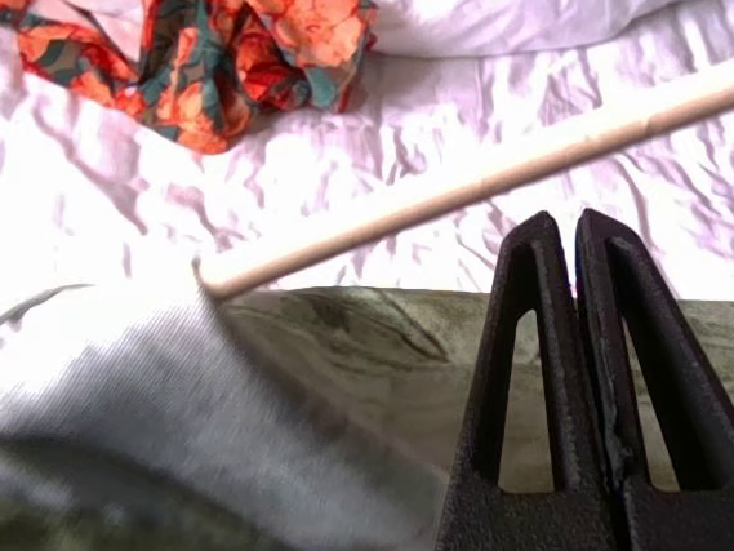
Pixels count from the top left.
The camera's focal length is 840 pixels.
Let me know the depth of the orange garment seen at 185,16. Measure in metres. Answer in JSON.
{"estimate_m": 0.864}
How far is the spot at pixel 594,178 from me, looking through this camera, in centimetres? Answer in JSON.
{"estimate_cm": 84.2}
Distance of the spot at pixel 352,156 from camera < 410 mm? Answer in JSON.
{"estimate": false}
